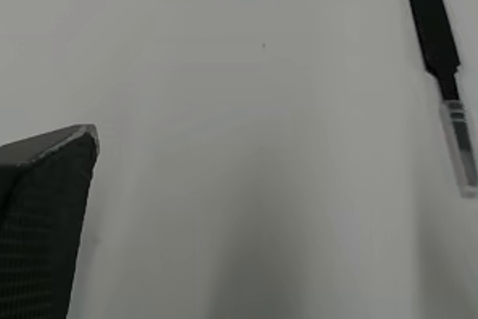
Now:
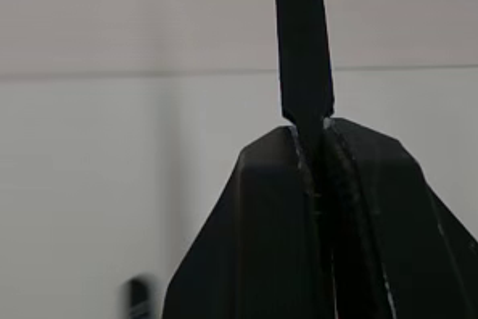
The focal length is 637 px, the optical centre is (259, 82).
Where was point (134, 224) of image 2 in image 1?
out of view
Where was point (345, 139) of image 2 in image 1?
on the gripper
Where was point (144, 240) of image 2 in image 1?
out of view
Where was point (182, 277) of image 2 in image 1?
on the gripper
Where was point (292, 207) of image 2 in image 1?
on the gripper
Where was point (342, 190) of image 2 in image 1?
on the gripper
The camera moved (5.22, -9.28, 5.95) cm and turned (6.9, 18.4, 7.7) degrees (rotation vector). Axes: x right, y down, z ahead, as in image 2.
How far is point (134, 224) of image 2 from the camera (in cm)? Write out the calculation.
Match in image 1: out of view, so can't triangulate
Depth by eye ≈ 19.6 cm
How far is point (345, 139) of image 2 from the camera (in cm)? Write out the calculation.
Match in image 1: it moves with the camera, so can't triangulate
Depth by eye ≈ 8.2 cm
